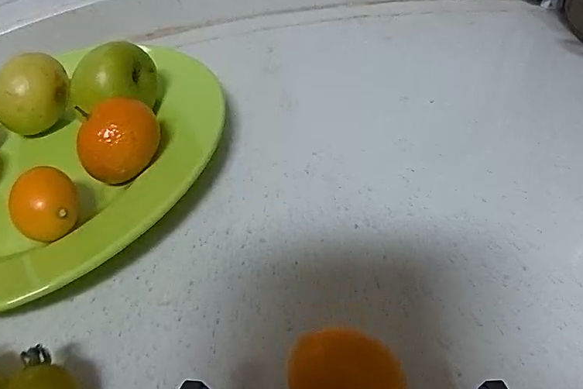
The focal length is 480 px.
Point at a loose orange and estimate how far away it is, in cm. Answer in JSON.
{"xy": [345, 380], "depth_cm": 13.2}
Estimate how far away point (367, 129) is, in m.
0.254
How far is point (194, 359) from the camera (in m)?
0.161
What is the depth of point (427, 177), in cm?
23.0
